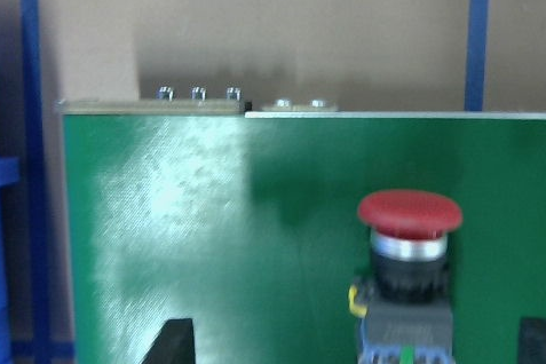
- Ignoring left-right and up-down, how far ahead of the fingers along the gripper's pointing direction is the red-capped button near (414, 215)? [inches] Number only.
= 2
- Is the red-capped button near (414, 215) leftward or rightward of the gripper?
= right
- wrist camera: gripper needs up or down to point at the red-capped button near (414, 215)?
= up
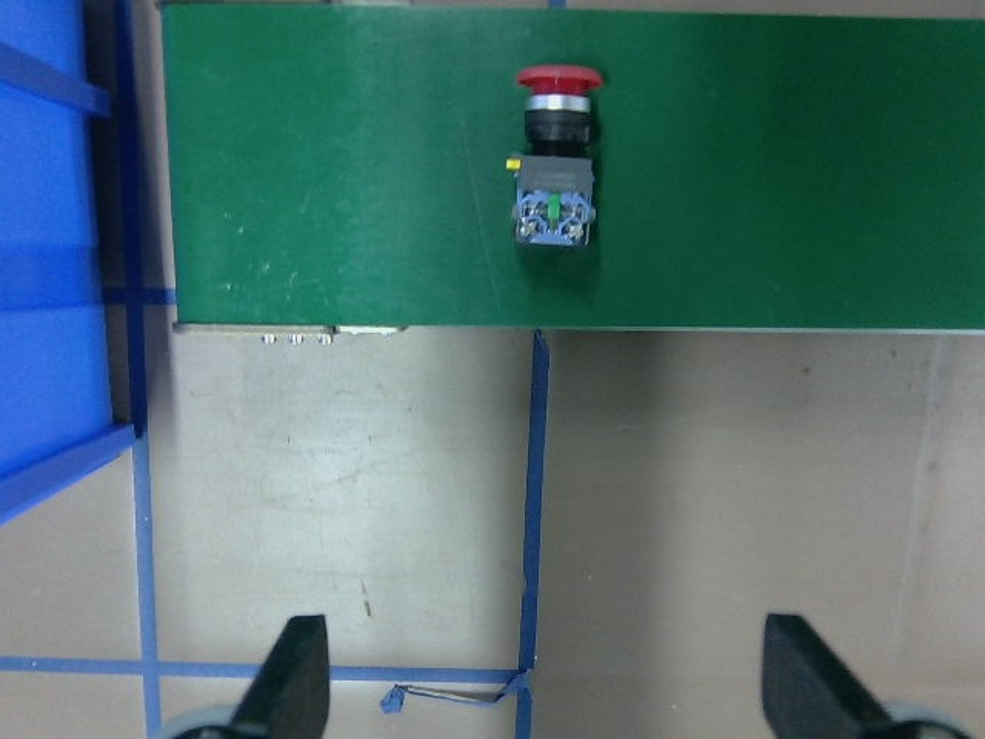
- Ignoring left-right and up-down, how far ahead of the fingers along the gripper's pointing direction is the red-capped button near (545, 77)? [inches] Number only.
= 7
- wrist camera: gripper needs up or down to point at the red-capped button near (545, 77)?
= up
